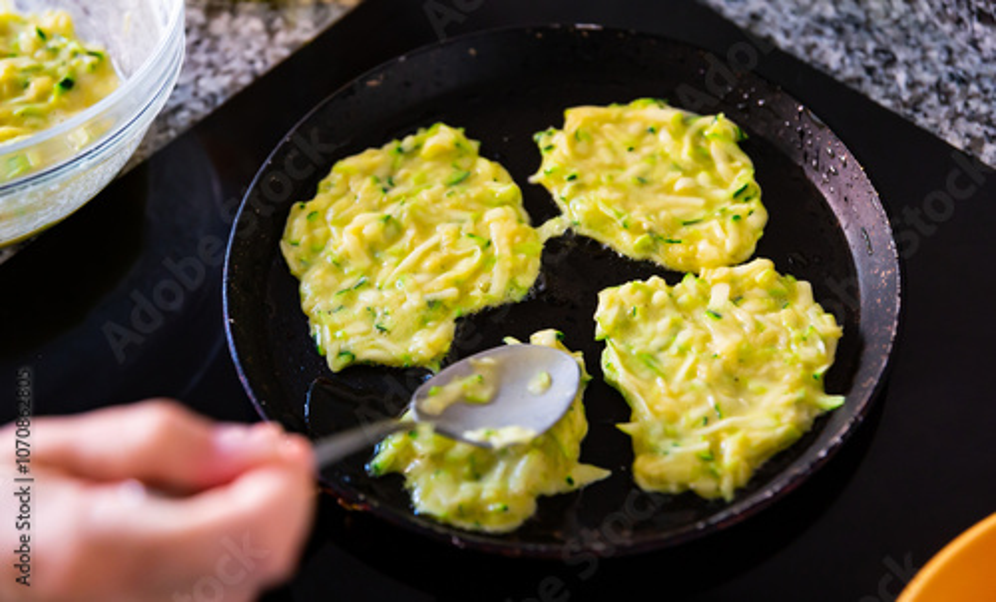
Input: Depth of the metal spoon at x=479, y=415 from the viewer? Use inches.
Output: ~22.2 in.
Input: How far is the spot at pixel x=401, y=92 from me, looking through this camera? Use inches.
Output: ~27.3 in.
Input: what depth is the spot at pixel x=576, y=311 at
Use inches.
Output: ~24.2 in.
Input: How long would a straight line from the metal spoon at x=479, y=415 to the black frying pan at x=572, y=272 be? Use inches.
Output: ~3.6 in.
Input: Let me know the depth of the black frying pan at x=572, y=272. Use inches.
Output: ~24.8 in.
